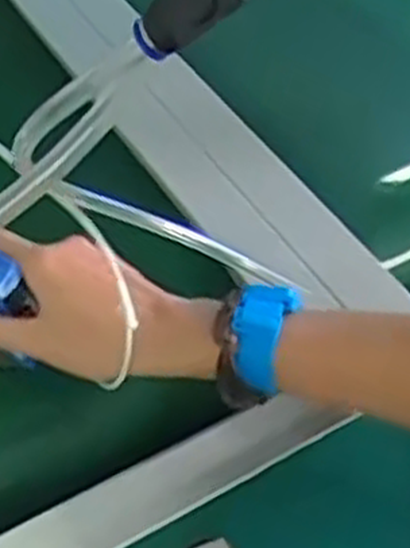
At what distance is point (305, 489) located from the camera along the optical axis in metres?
0.498

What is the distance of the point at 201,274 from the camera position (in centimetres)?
54.2

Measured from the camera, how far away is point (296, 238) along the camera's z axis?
628 millimetres

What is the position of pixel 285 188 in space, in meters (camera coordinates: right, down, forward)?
(0.056, -0.059, 0.659)

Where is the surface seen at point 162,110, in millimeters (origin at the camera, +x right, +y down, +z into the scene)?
(-32, -124, 723)

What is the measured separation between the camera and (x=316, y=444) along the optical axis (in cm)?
51.4

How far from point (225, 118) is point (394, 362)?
1.065 ft

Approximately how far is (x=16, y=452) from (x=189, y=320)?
9.13 inches

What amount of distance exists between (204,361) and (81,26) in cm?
41.6

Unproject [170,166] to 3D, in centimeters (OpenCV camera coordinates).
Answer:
(-2.5, -7.6, 68.1)

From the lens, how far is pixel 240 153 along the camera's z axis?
687mm

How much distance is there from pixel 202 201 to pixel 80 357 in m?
0.187

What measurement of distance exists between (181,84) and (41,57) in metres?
0.146

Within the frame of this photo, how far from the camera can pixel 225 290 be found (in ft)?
1.790

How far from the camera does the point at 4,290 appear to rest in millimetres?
516

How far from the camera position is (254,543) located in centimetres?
48.1

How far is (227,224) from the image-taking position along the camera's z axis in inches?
25.74
